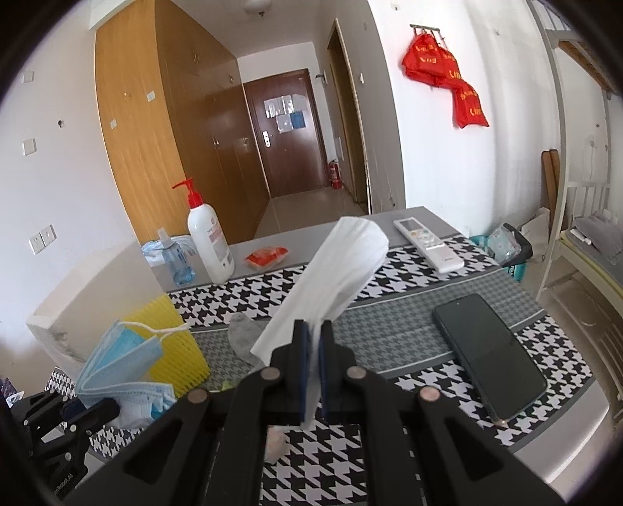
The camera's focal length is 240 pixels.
est. distance the surface at column 182, row 131 to the surface at column 234, row 193 - 1.0 m
more distant of the surface at column 313, row 210 / the surface at column 234, row 193 - the surface at column 313, row 210
camera range to the surface at column 122, row 219 - 1.3 m
nearest to cam (the surface at column 375, row 84|the surface at column 238, row 160) - the surface at column 375, row 84
depth reading for the surface at column 182, row 131 - 1.2 m
depth to the surface at column 249, row 208 - 2.6 m
Euclidean distance the surface at column 122, row 219 to the surface at column 313, row 210 - 2.2 m
distance from the surface at column 249, row 208 to the surface at column 238, row 160 - 0.6 m
